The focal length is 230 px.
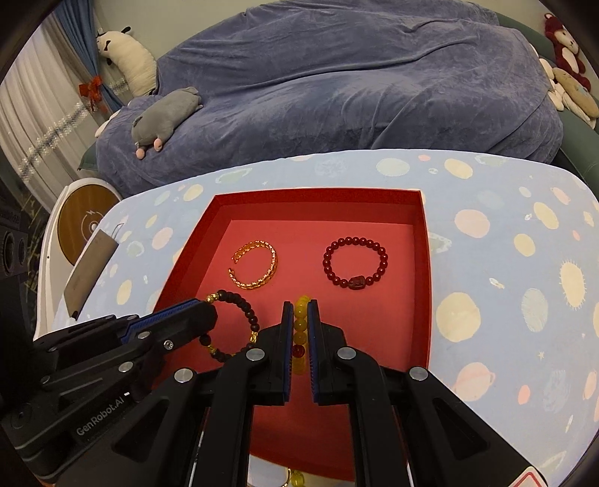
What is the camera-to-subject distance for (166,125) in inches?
31.75

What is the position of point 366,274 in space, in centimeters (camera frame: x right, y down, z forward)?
(6.3, 2.2, 21.7)

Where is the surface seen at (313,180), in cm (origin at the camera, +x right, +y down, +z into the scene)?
(1.8, -10.3, 32.1)

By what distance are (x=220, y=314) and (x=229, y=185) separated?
9.01 inches

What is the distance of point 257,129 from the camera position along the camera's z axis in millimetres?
714

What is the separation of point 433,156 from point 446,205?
0.109 metres

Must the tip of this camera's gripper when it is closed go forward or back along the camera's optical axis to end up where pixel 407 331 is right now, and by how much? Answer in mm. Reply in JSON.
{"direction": "forward", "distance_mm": 46}

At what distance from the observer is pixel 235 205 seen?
0.284 m

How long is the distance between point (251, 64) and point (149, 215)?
96.9 centimetres

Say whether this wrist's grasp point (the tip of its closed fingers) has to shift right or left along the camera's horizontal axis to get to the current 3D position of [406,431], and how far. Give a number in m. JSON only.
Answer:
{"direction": "right", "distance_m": 0.033}

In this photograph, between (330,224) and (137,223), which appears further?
(137,223)

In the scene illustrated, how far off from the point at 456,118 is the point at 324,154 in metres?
0.579

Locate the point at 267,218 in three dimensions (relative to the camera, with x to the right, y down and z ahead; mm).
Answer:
(-42, -42, 291)

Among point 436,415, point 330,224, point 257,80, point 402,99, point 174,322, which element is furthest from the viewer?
point 257,80

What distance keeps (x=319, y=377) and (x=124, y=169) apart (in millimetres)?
1305

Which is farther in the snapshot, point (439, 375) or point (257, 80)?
point (257, 80)

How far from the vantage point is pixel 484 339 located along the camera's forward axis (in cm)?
14.8

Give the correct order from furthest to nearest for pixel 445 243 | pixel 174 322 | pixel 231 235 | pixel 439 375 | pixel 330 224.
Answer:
1. pixel 231 235
2. pixel 330 224
3. pixel 445 243
4. pixel 439 375
5. pixel 174 322

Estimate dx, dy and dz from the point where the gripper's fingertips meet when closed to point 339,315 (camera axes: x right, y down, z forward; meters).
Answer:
(0.034, 0.020, 0.073)

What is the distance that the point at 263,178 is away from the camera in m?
0.354

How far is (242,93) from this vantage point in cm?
94.7

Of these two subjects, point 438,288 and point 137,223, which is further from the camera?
point 137,223

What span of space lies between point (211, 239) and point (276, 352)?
8.98 inches

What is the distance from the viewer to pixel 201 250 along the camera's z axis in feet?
0.861

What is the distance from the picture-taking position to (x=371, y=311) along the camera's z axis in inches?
7.70

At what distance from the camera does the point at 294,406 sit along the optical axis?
6.46 inches

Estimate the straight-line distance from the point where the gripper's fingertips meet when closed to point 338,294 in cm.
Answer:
9.1
